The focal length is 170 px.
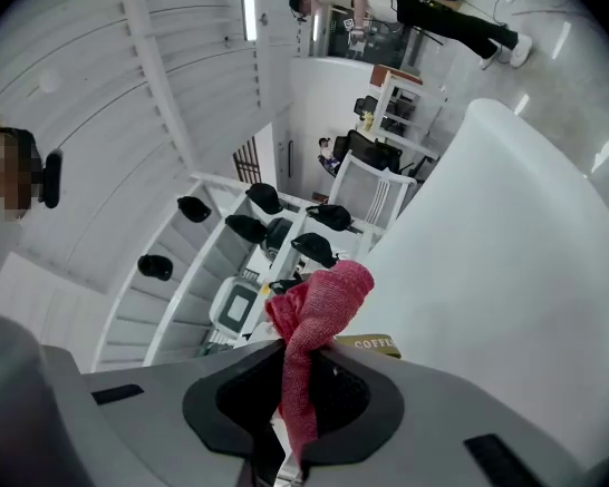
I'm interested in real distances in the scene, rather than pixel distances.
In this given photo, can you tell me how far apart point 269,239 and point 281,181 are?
4517mm

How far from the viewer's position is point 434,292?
189 mm

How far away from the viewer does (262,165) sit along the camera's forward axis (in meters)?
4.262

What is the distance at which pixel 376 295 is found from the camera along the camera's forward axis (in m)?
0.389

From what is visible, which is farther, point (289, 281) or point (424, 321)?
point (289, 281)

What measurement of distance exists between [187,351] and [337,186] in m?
1.554

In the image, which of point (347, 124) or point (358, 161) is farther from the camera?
point (347, 124)

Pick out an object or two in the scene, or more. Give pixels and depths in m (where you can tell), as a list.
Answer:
- red cloth (313,320): 0.089 m
- cup (368,343)

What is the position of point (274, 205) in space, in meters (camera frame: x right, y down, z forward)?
(-0.177, -0.231, 1.005)

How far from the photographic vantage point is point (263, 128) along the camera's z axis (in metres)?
3.374

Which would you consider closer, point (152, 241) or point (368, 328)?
point (368, 328)

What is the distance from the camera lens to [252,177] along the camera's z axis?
481.8cm

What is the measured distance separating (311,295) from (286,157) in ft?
17.362

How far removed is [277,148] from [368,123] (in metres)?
3.183

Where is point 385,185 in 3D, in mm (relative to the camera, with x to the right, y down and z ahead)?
(569, -414, 1114)

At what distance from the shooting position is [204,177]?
1160mm

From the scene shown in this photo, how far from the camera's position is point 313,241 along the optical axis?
833mm

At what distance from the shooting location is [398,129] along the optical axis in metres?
3.076
